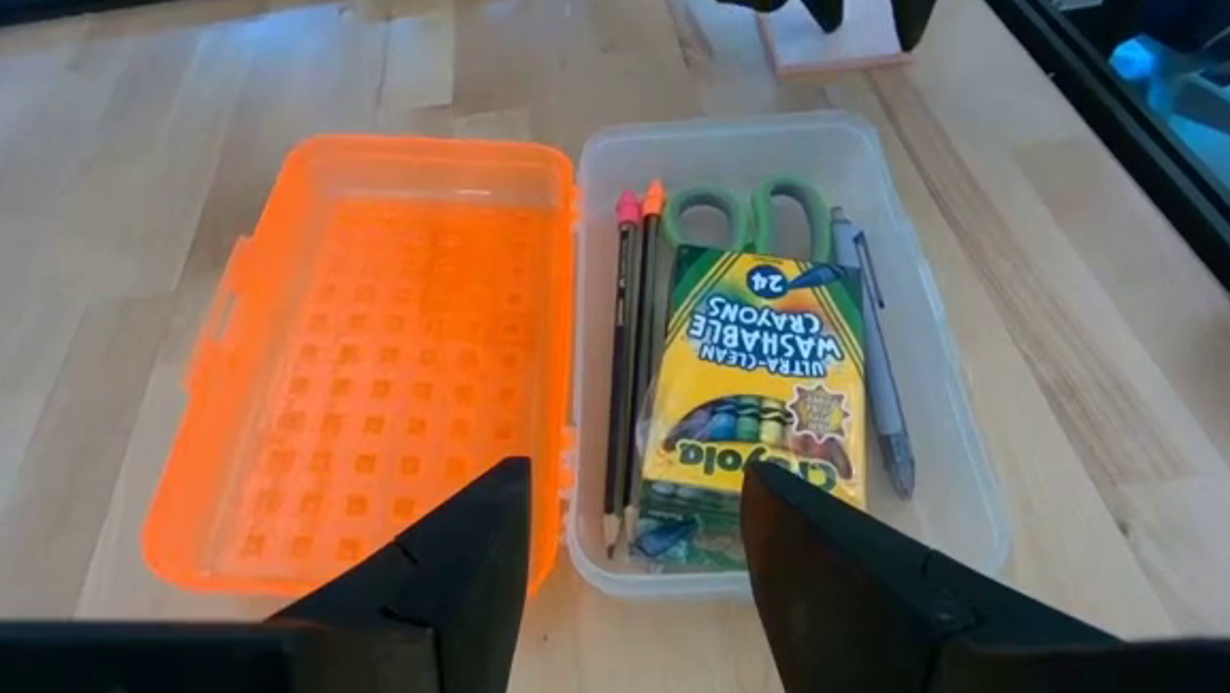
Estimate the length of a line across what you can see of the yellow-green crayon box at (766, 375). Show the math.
Physical span ≈ 6.9 cm
Edges: (661, 364), (863, 386)
Span in the image = √((863 - 661)² + (386 - 364)²) = 203 px
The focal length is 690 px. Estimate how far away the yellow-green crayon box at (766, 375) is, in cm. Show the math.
Distance from the camera = focal length × physical span / span in the image = 690 × 6.9 / 203 = 23.5 cm
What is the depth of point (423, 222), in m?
0.341
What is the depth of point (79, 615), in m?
0.256
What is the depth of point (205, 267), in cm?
35.7
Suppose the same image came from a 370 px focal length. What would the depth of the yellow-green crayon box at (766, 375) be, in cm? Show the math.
Distance from the camera = focal length × physical span / span in the image = 370 × 6.9 / 203 = 12.6 cm
